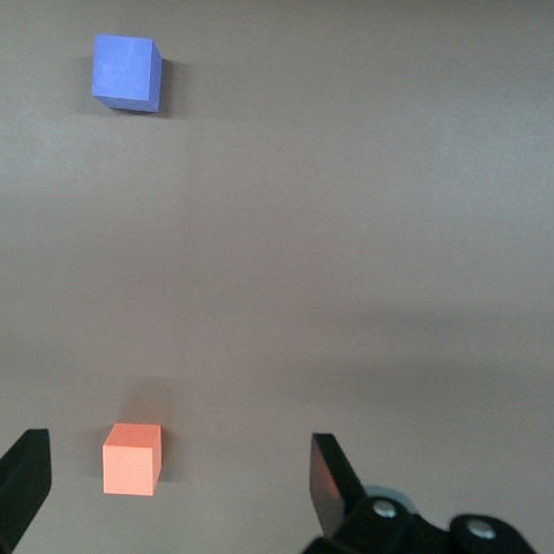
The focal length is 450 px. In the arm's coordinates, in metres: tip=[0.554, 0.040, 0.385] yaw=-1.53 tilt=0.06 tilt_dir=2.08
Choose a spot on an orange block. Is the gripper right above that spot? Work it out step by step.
Orange block: pixel (133, 447)
Going straight down, the gripper lands at: (218, 282)
Gap right in the image ≈ -0.103 m
Gap up in the image ≈ -0.191 m
Image right, in the arm's axes = (cos(yaw), sin(yaw)) = (cos(-1.53), sin(-1.53)) = (0.041, -0.999)
Image up, in the arm's axes = (-sin(yaw), cos(yaw)) = (0.999, 0.041)
Move = gap right · image right + gap up · image up = -0.103 · (0.041, -0.999) + (-0.191) · (0.999, 0.041) = (-0.195, 0.095) m
New position = tip + move = (0.554, 0.040) + (-0.195, 0.095) = (0.359, 0.135) m
Length of the move = √((-0.195)² + 0.095²) = 0.217 m
Lined up (within 0.02 m)? 0.217 ≥ 0.02, so no
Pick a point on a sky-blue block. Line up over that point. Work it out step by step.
Sky-blue block: pixel (127, 62)
Going straight down, the gripper lands at: (218, 282)
Gap right in the image ≈ -0.087 m
Gap up in the image ≈ 0.236 m
Image right, in the arm's axes = (cos(yaw), sin(yaw)) = (cos(-1.53), sin(-1.53)) = (0.041, -0.999)
Image up, in the arm's axes = (-sin(yaw), cos(yaw)) = (0.999, 0.041)
Move = gap right · image right + gap up · image up = -0.087 · (0.041, -0.999) + 0.236 · (0.999, 0.041) = (0.232, 0.097) m
New position = tip + move = (0.554, 0.040) + (0.232, 0.097) = (0.786, 0.137) m
Length of the move = √(0.232² + 0.097²) = 0.251 m
Lined up to begin with (within 0.02 m)? 0.251 ≥ 0.02, so no
